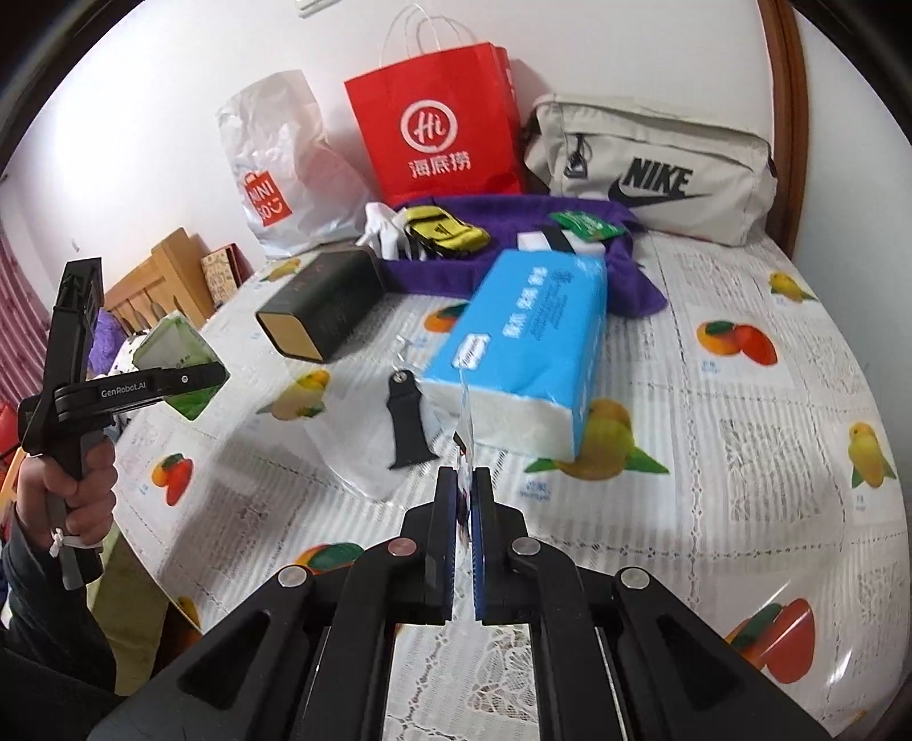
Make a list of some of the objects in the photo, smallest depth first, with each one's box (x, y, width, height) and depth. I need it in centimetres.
- green snack packet: [133, 311, 88, 110], 18.8 cm
- blue tissue pack: [422, 250, 186, 211], 19.2 cm
- black bottle opener: [386, 370, 52, 100], 25.9 cm
- purple cloth: [381, 195, 286, 123], 27.0 cm
- black box: [256, 248, 129, 115], 28.8 cm
- white Nike bag: [526, 94, 250, 152], 31.3 cm
- green snack packet: [549, 211, 77, 31], 33.4 cm
- red paper bag: [345, 43, 178, 162], 39.4 cm
- yellow pouch: [405, 205, 85, 51], 40.0 cm
- white plastic bag: [217, 71, 157, 188], 44.1 cm

